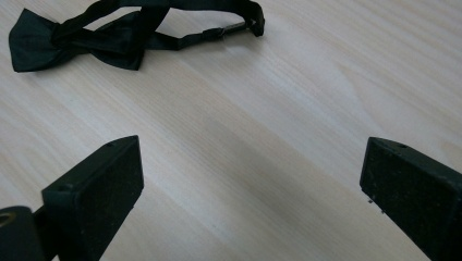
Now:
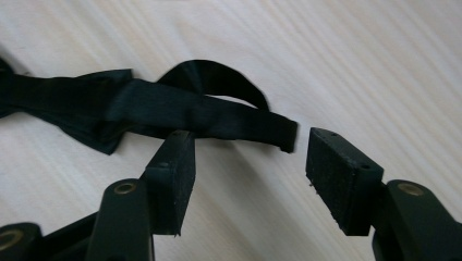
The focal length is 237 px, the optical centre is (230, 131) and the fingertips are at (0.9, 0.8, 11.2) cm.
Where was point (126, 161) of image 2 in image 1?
[149, 76]
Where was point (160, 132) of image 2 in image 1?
[168, 43]
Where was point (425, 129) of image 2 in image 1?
out of view
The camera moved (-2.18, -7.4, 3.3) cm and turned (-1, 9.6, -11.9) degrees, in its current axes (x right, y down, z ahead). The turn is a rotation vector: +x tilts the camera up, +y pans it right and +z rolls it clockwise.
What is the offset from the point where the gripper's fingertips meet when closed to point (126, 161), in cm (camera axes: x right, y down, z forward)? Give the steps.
Match in image 1: (149, 76)
Lens distortion: small
Corrected for the turn = (149, 76) rotated by (1, -9.6, 11.9) degrees = (116, 46)
Disparity in y = 46 - 161 = -115 px
Pixels from centre = 46 - 131 = -85 px
Depth = (focal length * move down - pixels from centre * move ahead) / disparity = (237 * (-7.4) - (-85) * 3.3) / (-115) = (-1753.8 - (-280.5)) / (-115) = -1473.3 / (-115) = 12.8 cm
Right of the camera = (x - centre x) * depth / focal length = (126 - 230) * 12.8 / 237 = -5.6 cm
Down from the camera = (y - centre y) * depth / focal length = (161 - 131) * 12.8 / 237 = 1.6 cm
From the fingertips = (right, down, depth) - fingertips = (-5.6, 1.6, 12.8) - (0.9, 0.8, 11.2) = (-6.5, 0.8, 1.6) cm
Between the fingers? no
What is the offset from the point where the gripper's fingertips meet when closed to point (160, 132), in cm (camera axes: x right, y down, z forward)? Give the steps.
Match in image 1: (168, 43)
Lens distortion: small
Corrected for the turn = (168, 43) rotated by (1, -9.6, 11.9) degrees = (145, 18)
Disparity in y = 18 - 132 = -114 px
Pixels from centre = 18 - 131 = -113 px
Depth = (focal length * move down - pixels from centre * move ahead) / disparity = (237 * (-7.4) - (-113) * 3.3) / (-114) = (-1753.8 - (-372.9)) / (-114) = -1380.9 / (-114) = 12.1 cm
Right of the camera = (x - centre x) * depth / focal length = (160 - 230) * 12.1 / 237 = -3.6 cm
Down from the camera = (y - centre y) * depth / focal length = (132 - 131) * 12.1 / 237 = 0.1 cm
From the fingertips = (right, down, depth) - fingertips = (-3.6, 0.1, 12.1) - (0.9, 0.8, 11.2) = (-4.5, -0.7, 0.9) cm
Between the fingers? maybe
